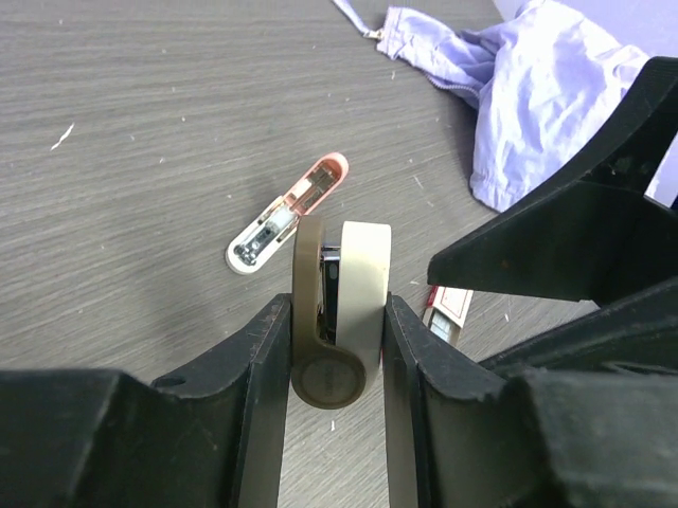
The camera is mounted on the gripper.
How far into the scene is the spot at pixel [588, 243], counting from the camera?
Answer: 17.0 cm
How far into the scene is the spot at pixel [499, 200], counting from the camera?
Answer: 47.0 cm
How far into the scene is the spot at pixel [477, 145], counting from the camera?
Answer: 46.7 cm
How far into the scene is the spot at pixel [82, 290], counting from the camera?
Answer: 24.8 cm
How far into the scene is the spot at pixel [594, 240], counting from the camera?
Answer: 17.0 cm
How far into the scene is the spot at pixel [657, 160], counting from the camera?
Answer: 15.4 cm
